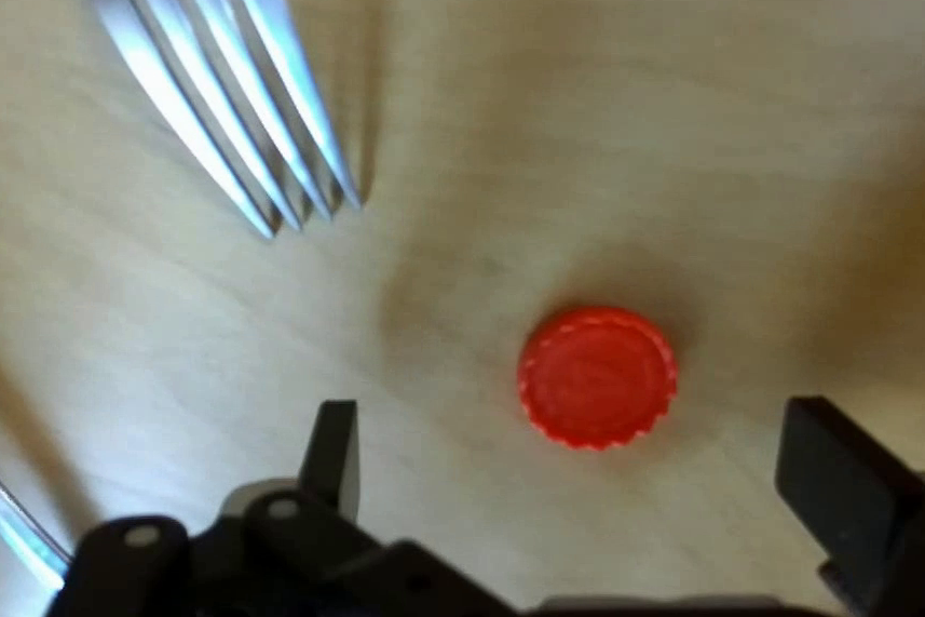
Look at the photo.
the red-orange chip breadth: 1.3 inches
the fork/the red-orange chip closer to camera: the fork
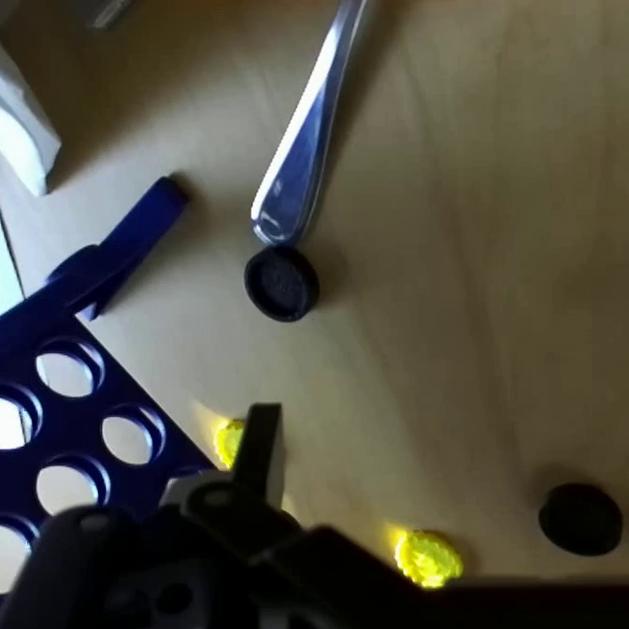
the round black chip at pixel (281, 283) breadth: 1.2 inches
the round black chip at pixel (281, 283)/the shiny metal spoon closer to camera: the shiny metal spoon
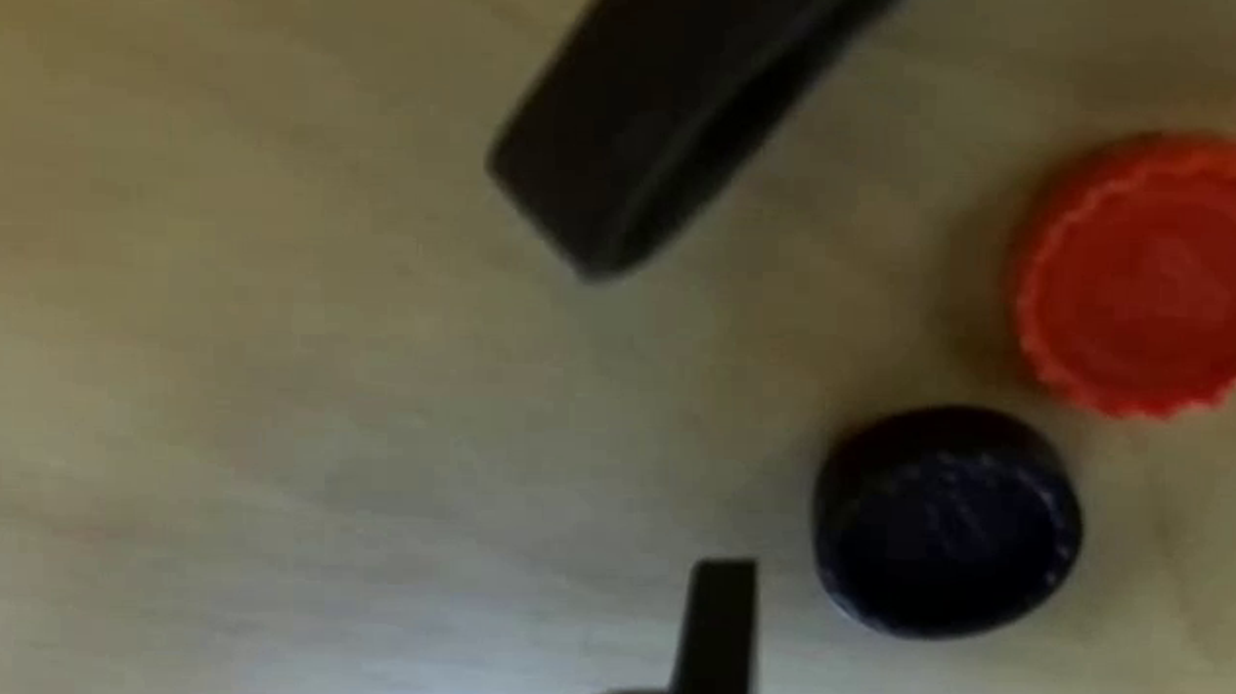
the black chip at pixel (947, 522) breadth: 1.2 inches
